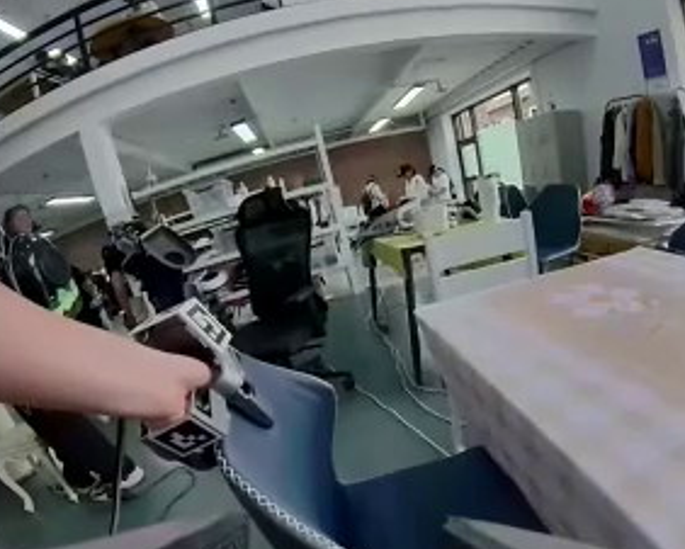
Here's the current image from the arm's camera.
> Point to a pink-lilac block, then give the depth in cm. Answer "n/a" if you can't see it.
n/a
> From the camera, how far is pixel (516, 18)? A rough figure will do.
~340 centimeters
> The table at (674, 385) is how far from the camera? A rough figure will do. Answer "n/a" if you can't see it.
~34 centimeters
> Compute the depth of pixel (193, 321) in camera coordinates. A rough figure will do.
~37 centimeters
